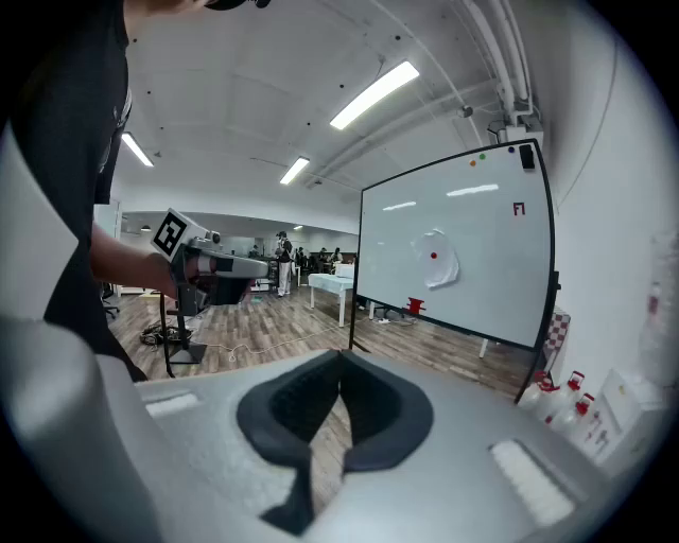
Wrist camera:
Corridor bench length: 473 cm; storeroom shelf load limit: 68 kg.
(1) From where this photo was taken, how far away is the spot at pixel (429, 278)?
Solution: 0.81 metres
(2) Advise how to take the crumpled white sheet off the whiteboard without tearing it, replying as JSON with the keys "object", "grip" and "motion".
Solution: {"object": "crumpled white sheet", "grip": "pinch it lightly near the round red dot that appears to hold it", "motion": "free the red dot first, then lift the sheet gently away from the board"}
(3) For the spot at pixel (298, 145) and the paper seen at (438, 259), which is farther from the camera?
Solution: the spot at pixel (298, 145)
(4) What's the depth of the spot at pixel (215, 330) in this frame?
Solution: 2.00 metres
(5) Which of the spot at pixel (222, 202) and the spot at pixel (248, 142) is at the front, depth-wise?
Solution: the spot at pixel (248, 142)
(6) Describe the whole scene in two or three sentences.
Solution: A gripper with dark fingers is in the foreground of a wide, white-walled room, facing a large framed whiteboard. On the left, a person in a dark shirt holds another gripper-like device with a black-and-white square marker on it. Farther back there are more people and a table with a pale cover, under bright ceiling lights.
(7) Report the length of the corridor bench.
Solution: The corridor bench is 473 cm long.
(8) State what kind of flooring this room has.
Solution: The room has a wood-look plank floor.
